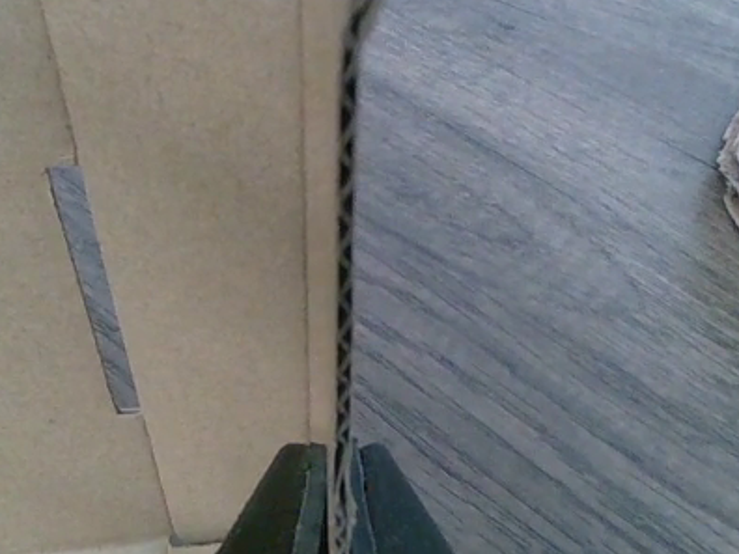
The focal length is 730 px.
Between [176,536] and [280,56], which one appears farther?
[176,536]

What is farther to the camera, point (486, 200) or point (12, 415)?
point (486, 200)

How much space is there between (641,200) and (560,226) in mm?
30

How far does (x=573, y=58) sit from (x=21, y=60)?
0.239 m

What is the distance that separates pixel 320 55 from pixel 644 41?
0.825 ft

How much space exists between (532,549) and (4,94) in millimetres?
145

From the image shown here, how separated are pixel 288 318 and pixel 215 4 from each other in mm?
42

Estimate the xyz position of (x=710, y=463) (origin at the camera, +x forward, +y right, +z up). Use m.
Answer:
(0.184, 0.082, -0.045)

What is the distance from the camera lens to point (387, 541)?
71mm

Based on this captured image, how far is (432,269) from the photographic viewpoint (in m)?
0.212

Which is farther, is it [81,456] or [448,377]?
[448,377]

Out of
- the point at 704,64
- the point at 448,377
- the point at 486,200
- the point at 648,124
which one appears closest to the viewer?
the point at 448,377

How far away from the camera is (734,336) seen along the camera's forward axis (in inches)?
8.09

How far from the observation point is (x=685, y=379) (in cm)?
19.7

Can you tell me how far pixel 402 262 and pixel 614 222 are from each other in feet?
0.223

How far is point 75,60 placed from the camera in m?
0.071

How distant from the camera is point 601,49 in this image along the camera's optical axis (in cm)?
27.8

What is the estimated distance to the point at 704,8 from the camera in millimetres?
299

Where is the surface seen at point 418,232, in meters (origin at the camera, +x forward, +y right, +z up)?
(0.219, 0.014, 0.014)

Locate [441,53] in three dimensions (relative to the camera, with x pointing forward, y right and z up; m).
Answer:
(0.271, 0.027, 0.084)

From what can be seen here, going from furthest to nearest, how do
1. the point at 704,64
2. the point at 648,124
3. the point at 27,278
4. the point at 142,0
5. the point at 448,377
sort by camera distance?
the point at 704,64 > the point at 648,124 > the point at 448,377 > the point at 27,278 > the point at 142,0

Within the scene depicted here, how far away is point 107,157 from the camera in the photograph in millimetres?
79

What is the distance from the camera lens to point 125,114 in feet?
0.245
